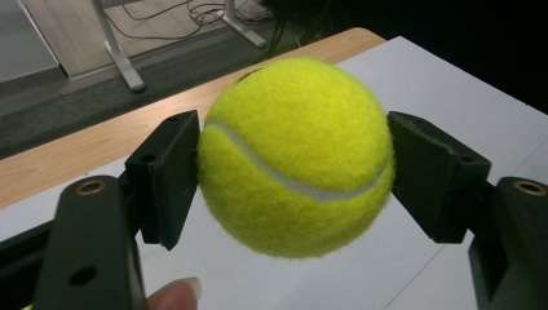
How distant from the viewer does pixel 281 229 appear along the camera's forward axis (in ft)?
0.289

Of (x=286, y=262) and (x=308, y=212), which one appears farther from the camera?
(x=286, y=262)

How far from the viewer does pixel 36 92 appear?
1.421m

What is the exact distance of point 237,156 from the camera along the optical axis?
0.287 feet

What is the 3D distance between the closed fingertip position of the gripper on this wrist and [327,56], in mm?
495

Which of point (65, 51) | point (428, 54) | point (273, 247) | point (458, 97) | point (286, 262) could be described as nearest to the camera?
point (273, 247)

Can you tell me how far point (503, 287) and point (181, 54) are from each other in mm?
1881

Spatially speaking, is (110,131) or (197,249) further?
(110,131)

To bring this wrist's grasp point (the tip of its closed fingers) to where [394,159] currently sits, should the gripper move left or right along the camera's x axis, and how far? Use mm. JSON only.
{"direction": "right", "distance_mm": 39}

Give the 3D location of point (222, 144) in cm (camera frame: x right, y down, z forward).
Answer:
(-1.6, -0.4, 9.1)

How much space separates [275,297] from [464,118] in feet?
1.263

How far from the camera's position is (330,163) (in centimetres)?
8.2

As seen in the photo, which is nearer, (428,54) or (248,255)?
(248,255)

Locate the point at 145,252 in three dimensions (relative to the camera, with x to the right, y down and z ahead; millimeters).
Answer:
(-124, 94, 269)

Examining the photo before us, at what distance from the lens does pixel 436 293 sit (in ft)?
0.855

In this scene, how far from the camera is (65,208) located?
0.217 feet

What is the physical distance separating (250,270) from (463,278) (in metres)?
0.208

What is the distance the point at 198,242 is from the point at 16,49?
5.524 feet

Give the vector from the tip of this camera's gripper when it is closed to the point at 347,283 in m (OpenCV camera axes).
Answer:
(0.064, 0.125, 0.154)

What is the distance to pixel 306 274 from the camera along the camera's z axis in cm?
26.5

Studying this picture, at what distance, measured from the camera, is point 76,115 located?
1337 mm

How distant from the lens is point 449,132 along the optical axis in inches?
15.84

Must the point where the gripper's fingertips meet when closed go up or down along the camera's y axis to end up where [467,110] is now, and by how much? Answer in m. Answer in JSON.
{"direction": "up", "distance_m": 0.066}

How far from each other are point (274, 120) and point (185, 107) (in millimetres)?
383

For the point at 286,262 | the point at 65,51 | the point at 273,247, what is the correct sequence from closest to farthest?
the point at 273,247
the point at 286,262
the point at 65,51

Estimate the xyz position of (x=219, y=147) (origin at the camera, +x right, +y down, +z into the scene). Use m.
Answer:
(-0.018, -0.002, 0.091)

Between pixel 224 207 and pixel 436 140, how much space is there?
0.070m
